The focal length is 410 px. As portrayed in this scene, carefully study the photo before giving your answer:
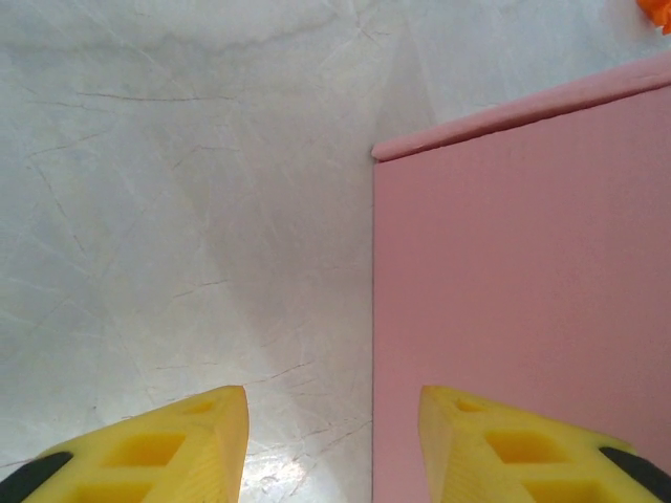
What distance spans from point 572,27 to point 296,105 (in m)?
0.18

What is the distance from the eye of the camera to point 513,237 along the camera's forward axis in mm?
108

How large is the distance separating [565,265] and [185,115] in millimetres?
111

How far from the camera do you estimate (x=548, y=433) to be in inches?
2.68

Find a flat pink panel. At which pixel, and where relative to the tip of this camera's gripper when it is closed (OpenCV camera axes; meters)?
(524, 272), offset (0.050, -0.030, 0.013)

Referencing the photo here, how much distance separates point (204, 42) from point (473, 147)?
86 mm

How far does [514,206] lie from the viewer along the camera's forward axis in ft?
0.35

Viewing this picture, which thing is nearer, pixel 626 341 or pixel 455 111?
pixel 626 341

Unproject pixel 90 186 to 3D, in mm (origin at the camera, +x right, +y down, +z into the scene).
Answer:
(-64, -18, 110)

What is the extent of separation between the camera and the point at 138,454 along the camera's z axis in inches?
2.80

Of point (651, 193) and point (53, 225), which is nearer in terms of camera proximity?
point (651, 193)

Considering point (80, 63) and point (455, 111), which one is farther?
point (455, 111)

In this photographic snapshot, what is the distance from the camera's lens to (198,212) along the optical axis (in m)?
0.12

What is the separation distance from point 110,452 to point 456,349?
9.5 cm

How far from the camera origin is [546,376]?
101mm

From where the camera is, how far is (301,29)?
5.53 inches

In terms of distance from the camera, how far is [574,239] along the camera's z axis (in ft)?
0.31

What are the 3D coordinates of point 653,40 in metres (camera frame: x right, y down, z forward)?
(0.211, -0.139, 0.266)
